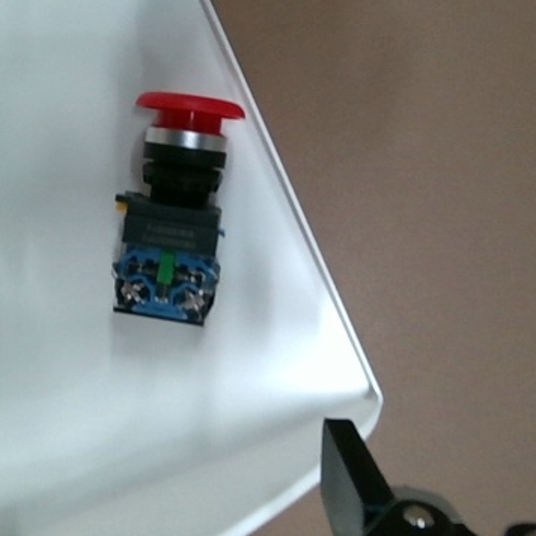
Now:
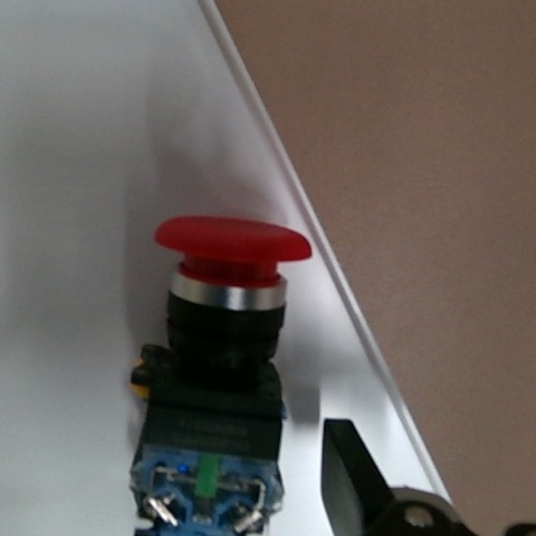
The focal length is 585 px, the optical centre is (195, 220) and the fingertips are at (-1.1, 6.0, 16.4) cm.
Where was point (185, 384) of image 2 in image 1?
[152, 202]
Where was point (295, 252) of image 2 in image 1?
[234, 113]
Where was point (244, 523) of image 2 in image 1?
[190, 303]
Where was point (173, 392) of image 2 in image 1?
[144, 206]
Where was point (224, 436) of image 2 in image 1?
[178, 237]
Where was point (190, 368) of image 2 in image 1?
[156, 192]
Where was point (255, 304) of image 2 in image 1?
[203, 146]
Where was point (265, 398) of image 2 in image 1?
[209, 214]
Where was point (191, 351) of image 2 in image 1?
[157, 178]
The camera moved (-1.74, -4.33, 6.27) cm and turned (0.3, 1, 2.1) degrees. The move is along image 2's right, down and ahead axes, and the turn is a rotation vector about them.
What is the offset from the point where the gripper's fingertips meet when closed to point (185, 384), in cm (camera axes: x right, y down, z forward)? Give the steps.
In image 1: (152, 202)
Lens distortion: small
Corrected for the turn = (152, 202) rotated by (-0.3, -1, -2.1) degrees = (141, 207)
Parallax in y = 207 - 384 = -177 px
Pixels from centre = 207 - 220 = -13 px
Depth = (focal length × move down - pixels from centre × move ahead) / parallax = (585 × (-4.33) - (-13) × 6.27) / (-177) = (-2533.05 - (-81.51)) / (-177) = -2451.54 / (-177) = 13.9 cm
Right of the camera = (x - centre x) × depth / focal length = (185 - 195) × 13.9 / 585 = -0.2 cm
Down from the camera = (y - centre y) × depth / focal length = (384 - 220) × 13.9 / 585 = 3.9 cm
From the fingertips = (right, down, depth) - fingertips = (-0.2, 3.9, 13.9) - (-1.1, 6.0, 16.4) = (0.9, -2.1, -2.5) cm
Would closing now pinch that exact spot? no
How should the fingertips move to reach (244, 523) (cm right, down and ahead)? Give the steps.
In image 1: (190, 303)
Lens distortion: small
Corrected for the turn = (190, 303) rotated by (-0.3, -1, -2.1) degrees = (183, 306)
Parallax in y = 306 - 523 = -217 px
Pixels from centre = 306 - 220 = 86 px
Depth = (focal length × move down - pixels from centre × move ahead) / parallax = (585 × (-4.33) - 86 × 6.27) / (-217) = (-2533.05 - 539.22) / (-217) = -3072.27 / (-217) = 14.2 cm
Right of the camera = (x - centre x) × depth / focal length = (244 - 195) × 14.2 / 585 = 1.2 cm
Down from the camera = (y - centre y) × depth / focal length = (523 - 220) × 14.2 / 585 = 7.4 cm
From the fingertips = (right, down, depth) - fingertips = (1.2, 7.4, 14.2) - (-1.1, 6.0, 16.4) = (2.3, 1.4, -2.2) cm
Would closing now pinch that exact spot? maybe
